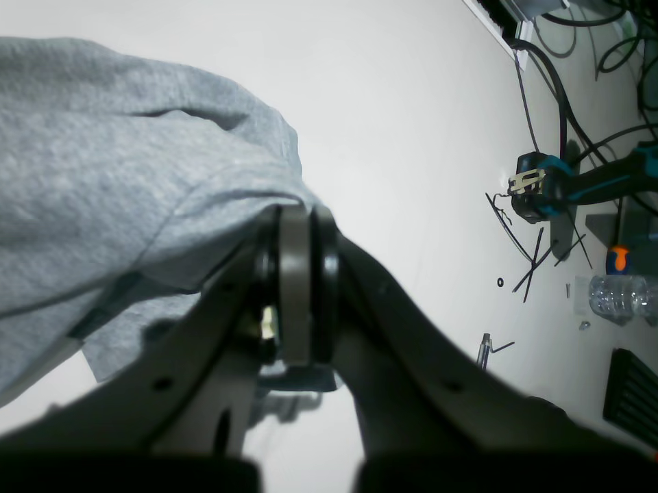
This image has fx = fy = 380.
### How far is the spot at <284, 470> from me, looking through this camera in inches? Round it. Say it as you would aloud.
Eleven inches

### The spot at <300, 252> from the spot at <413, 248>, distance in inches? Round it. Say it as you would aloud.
Twelve inches

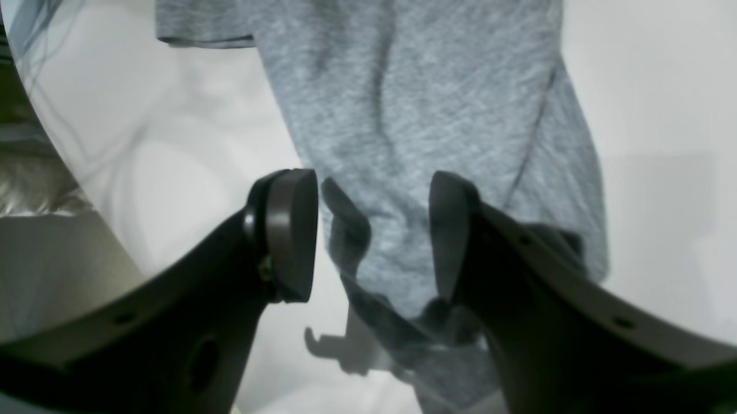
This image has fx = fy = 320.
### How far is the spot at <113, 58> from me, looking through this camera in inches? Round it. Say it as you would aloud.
Eight inches

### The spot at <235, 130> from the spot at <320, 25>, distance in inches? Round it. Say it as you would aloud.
Three inches

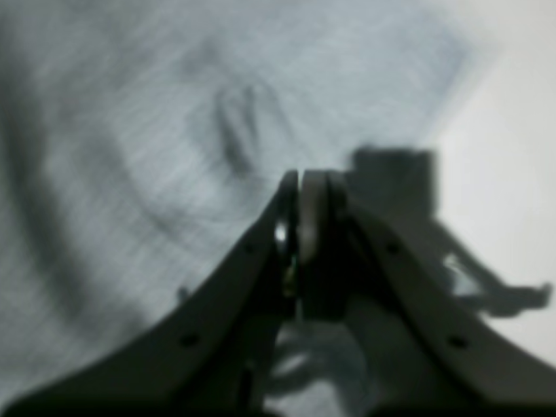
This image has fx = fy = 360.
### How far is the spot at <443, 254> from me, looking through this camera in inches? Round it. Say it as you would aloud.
Seven inches

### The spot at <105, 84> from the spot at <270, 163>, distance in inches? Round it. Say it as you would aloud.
Three inches

